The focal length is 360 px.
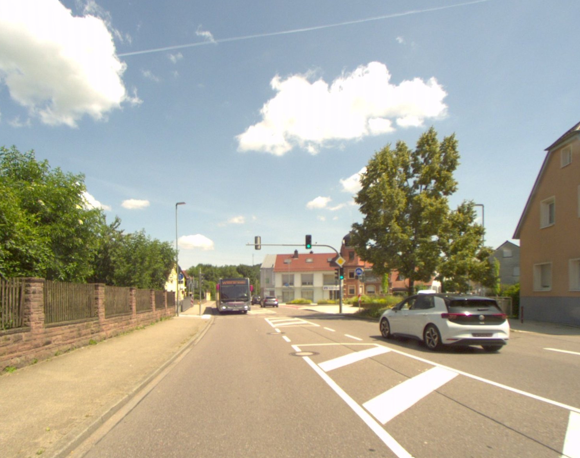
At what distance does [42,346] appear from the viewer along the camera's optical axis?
271 inches

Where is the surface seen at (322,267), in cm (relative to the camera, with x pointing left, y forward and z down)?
(-530, 6554, 726)

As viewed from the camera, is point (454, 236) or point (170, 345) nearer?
point (170, 345)

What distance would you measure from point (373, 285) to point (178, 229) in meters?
47.5

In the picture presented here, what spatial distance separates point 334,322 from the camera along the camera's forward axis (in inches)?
824

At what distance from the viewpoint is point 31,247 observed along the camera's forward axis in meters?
7.76

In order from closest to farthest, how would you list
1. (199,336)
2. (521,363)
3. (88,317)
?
(521,363)
(88,317)
(199,336)

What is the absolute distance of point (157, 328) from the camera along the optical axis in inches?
613

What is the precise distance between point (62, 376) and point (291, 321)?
50.6ft

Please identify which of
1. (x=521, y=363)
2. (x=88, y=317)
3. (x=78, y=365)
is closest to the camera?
(x=78, y=365)

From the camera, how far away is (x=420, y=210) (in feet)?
71.2

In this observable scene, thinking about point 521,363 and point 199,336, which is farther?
point 199,336

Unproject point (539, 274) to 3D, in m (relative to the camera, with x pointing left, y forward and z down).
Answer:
(-13.06, 21.27, 2.71)

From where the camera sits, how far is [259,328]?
17.0m

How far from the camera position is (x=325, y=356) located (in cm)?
917

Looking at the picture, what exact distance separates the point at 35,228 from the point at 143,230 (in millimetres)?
10258

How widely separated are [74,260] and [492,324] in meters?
10.6

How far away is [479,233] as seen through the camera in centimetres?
2250

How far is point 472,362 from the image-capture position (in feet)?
29.4

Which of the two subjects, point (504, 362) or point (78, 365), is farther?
point (504, 362)

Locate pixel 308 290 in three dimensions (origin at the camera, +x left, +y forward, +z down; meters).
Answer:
(-2.93, 64.95, 11.47)

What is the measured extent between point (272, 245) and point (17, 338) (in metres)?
21.2

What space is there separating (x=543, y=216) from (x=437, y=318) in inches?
590
